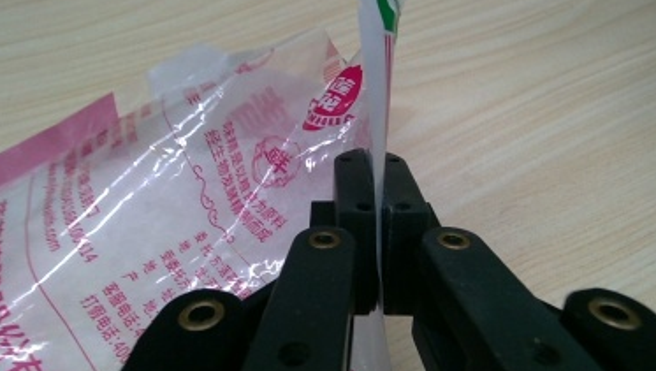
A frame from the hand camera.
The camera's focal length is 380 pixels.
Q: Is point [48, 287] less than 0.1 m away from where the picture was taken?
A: no
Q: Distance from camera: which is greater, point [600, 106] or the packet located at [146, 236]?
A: point [600, 106]
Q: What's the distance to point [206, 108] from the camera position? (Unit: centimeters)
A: 17.1 cm
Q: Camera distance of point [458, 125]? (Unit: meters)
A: 0.168 m
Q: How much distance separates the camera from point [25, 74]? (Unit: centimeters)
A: 19.2 cm
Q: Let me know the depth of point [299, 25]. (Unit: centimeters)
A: 20.8 cm
